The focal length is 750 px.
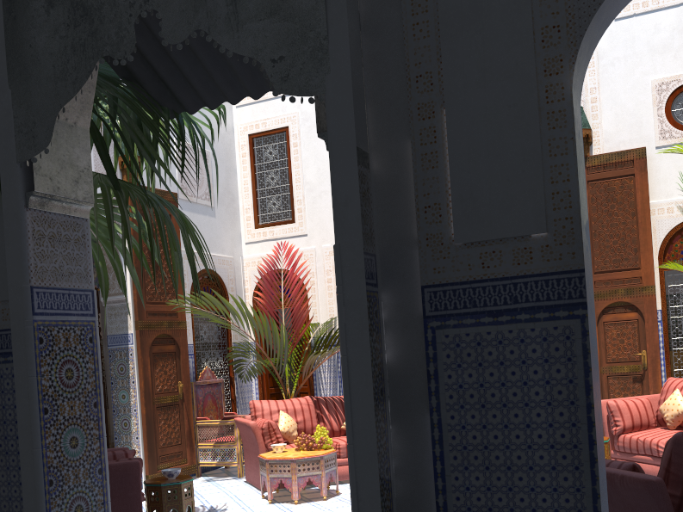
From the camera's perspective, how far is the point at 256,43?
2129 mm

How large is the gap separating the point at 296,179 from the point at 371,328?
5.67m

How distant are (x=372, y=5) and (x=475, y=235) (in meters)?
0.76

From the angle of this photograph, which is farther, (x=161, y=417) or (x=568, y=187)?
(x=161, y=417)

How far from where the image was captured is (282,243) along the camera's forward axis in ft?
25.3

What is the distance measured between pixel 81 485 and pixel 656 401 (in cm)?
441

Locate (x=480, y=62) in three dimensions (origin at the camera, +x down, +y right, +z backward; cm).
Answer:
(-53, 38, -214)

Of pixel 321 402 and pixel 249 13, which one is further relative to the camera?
pixel 321 402

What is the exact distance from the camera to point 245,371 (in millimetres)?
7422

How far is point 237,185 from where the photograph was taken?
26.2 ft

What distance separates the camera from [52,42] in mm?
2440

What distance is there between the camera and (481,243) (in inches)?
82.7

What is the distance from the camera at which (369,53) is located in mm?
2314

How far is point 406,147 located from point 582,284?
65cm

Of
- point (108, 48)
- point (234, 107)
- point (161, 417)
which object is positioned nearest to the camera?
point (108, 48)

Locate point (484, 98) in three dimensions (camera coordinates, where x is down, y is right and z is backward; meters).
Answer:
(-0.43, 0.39, -2.13)

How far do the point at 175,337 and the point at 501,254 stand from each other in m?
4.89

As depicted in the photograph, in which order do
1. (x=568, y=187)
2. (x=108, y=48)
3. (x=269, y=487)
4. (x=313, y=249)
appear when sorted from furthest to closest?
(x=313, y=249)
(x=269, y=487)
(x=108, y=48)
(x=568, y=187)

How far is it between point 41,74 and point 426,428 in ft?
5.27

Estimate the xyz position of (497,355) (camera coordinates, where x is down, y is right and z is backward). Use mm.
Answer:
(274, 429, -2051)

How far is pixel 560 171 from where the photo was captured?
203 centimetres

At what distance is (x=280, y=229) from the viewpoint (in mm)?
7733

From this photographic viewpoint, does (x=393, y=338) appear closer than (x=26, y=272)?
Yes
